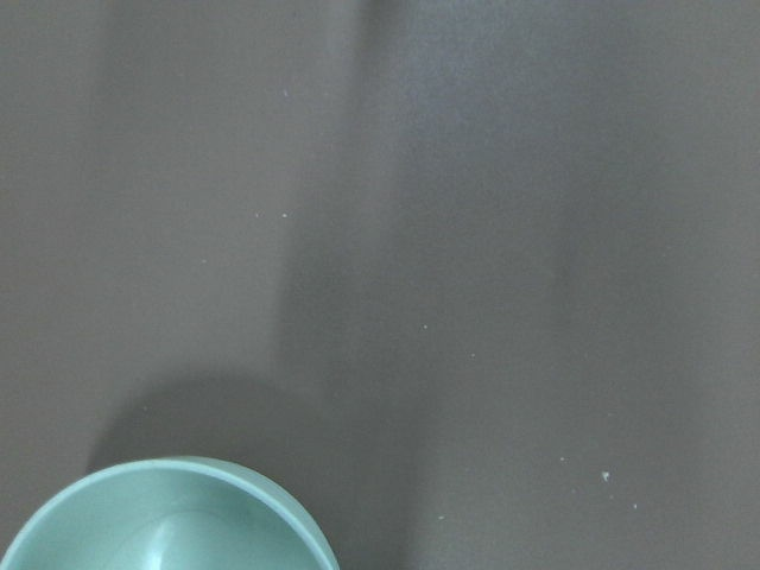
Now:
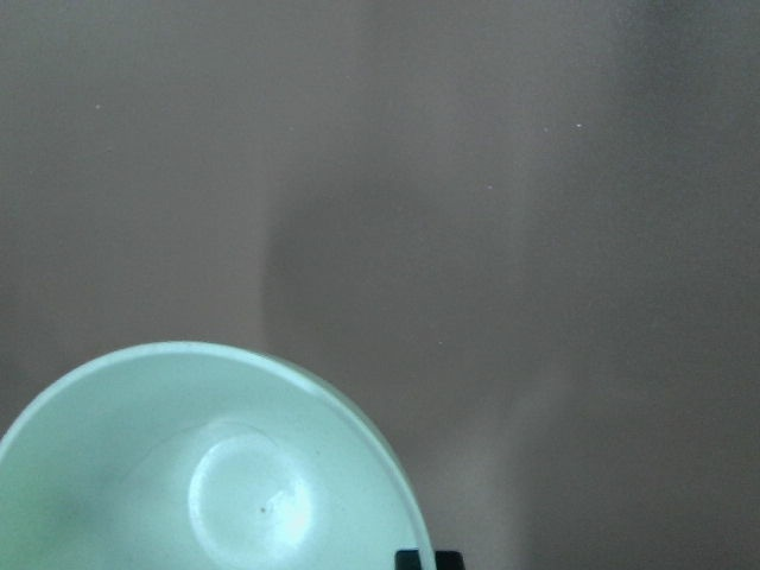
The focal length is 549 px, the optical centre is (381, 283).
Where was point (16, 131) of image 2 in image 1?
out of view
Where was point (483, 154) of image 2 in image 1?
[200, 230]
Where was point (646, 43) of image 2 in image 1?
[341, 155]
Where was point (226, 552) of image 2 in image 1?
out of view
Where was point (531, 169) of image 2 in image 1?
[242, 248]
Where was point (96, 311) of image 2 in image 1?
out of view
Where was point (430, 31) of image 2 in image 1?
[158, 107]
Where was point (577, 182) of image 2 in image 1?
[281, 264]
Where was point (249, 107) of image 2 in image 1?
out of view
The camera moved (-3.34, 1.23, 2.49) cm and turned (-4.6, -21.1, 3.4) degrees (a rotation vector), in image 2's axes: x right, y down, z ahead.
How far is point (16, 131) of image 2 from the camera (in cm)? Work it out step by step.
Same point in image 1: out of view, so can't triangulate
Estimated depth ≈ 37.5 cm
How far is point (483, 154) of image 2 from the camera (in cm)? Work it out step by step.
Same point in image 1: (200, 230)
Lens distortion: small
With the camera's turn undone = (200, 230) rotated by (4.6, 21.1, -3.4) degrees = (404, 193)
Shift in x = 404 − 483 = -79 px
Pixels from centre = 404 − 381 = 23 px
Depth = (focal length × move right − pixels from centre × move ahead) / shift = (549 × (-3.34) − 23 × 2.49) / (-79) = (-1833.66 − 57.27) / (-79) = -1890.93 / (-79) = 23.9 cm
